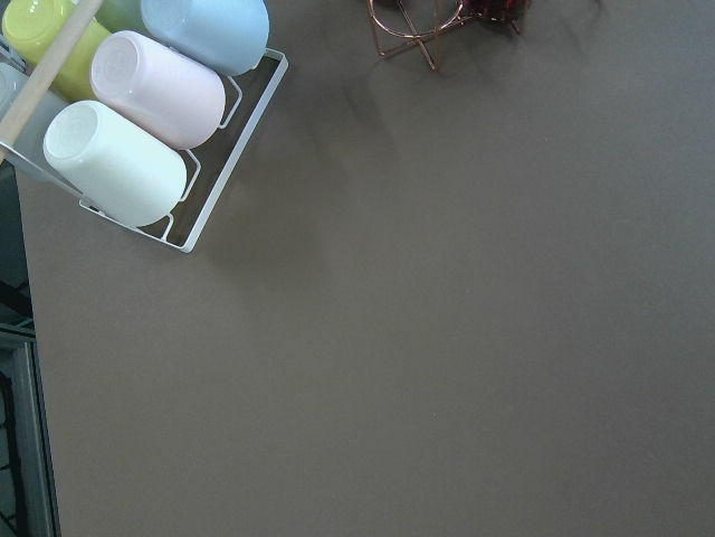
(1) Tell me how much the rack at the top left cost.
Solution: Can't tell from the photo.
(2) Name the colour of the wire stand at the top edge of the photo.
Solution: The wire stand is copper-coloured.
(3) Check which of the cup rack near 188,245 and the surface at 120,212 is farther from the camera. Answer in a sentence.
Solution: My answer is the cup rack near 188,245.
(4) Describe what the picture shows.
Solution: A plain grey-brown surface holds a white wire rack of pastel cups at the top left and part of a copper-coloured wire stand at the top edge.
